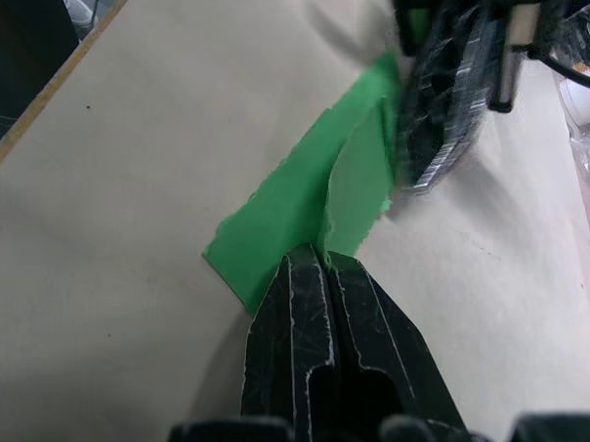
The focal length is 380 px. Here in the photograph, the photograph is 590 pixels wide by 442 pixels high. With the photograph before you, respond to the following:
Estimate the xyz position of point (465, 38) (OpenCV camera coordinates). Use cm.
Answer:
(5.7, -6.1, 12.6)

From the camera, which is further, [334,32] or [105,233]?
[334,32]

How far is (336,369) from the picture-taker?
0.06 meters

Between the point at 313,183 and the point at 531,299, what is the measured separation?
15.4 centimetres

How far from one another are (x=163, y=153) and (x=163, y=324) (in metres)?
0.04

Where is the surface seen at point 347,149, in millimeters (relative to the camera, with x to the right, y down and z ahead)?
(18, -25, 132)

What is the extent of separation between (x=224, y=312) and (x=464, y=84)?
0.10 meters

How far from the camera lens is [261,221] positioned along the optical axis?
0.343 feet

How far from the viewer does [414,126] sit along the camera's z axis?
0.13 meters

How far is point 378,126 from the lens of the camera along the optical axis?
5.81 inches

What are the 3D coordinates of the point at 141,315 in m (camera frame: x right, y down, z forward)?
(-0.032, 0.020, 0.080)

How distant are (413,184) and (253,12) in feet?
0.26

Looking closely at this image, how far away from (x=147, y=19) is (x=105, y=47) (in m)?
0.02

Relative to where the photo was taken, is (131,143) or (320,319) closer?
(320,319)

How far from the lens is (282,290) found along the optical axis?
0.248 ft

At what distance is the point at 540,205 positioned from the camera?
256mm

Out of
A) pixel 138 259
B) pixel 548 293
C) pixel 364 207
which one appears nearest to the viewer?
pixel 138 259

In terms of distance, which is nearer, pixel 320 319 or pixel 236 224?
pixel 320 319

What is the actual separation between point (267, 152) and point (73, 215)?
0.06m

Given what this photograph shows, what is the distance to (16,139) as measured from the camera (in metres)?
0.07

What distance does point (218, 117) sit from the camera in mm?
105

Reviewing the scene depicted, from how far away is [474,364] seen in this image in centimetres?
14.6

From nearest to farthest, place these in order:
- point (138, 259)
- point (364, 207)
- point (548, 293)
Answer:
1. point (138, 259)
2. point (364, 207)
3. point (548, 293)
